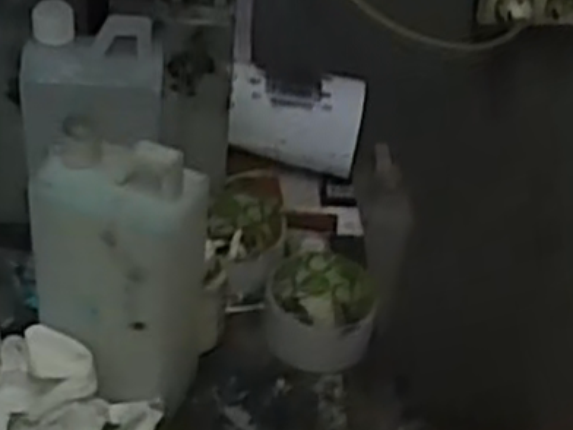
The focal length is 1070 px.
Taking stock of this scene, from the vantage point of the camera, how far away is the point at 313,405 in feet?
2.467

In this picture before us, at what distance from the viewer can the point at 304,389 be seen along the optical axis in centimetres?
75.9

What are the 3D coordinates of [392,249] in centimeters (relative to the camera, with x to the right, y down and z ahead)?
(9.8, 3.2, 98.6)

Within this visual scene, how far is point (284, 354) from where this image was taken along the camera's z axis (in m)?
0.778

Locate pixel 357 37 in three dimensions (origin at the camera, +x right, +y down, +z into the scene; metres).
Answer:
(0.062, -0.156, 0.936)

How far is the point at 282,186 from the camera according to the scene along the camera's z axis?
2.988 feet

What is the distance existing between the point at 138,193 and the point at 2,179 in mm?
243

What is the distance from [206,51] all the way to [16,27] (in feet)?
0.436

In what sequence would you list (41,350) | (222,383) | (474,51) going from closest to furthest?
(41,350)
(222,383)
(474,51)

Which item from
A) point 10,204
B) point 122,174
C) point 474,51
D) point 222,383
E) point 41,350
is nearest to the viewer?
point 122,174

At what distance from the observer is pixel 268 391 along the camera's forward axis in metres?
0.757

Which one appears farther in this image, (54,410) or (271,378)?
(271,378)

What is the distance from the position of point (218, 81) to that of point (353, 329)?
0.680 feet

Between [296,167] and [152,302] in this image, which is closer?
[152,302]

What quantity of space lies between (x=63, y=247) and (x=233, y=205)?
21.8 centimetres

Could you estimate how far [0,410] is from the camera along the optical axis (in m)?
0.693

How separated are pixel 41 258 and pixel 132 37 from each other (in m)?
0.158

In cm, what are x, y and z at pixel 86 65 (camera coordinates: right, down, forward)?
(-13.1, -9.8, 70.2)

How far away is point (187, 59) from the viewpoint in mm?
771

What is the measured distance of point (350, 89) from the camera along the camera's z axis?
89.7cm

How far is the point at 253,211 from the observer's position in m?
0.845

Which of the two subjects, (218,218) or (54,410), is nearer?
(54,410)
